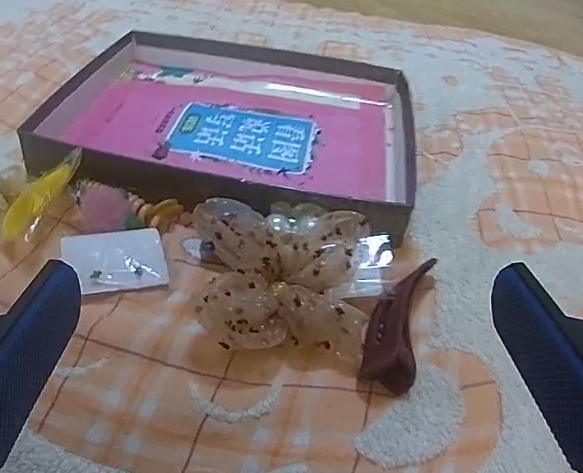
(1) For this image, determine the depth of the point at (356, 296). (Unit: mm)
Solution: The depth is 294 mm.
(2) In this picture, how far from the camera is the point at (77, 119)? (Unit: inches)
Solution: It's 16.9 in away.
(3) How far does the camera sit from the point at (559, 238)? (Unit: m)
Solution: About 0.364 m from the camera.
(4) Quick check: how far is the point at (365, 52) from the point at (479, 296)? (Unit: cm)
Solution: Around 38.5 cm, point to point.
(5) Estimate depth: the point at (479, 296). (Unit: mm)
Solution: Around 313 mm.
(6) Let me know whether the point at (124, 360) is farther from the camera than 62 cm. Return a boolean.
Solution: false
